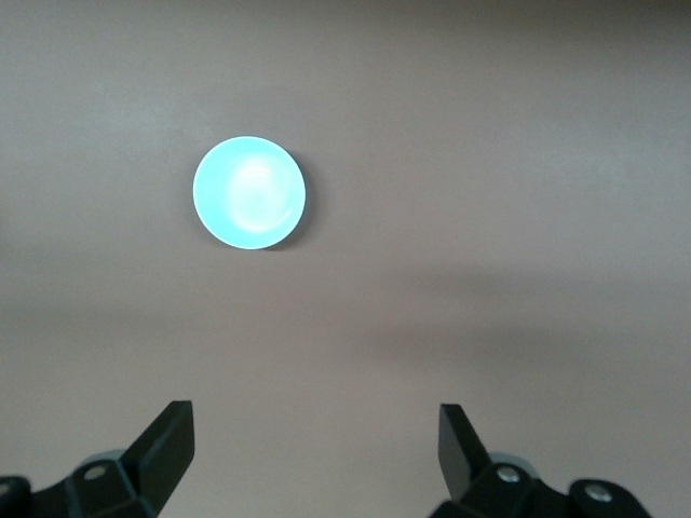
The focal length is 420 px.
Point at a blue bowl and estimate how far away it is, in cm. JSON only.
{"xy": [249, 193], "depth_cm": 48.4}
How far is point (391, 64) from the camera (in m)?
0.47
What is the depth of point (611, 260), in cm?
50.8
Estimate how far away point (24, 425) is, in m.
0.53
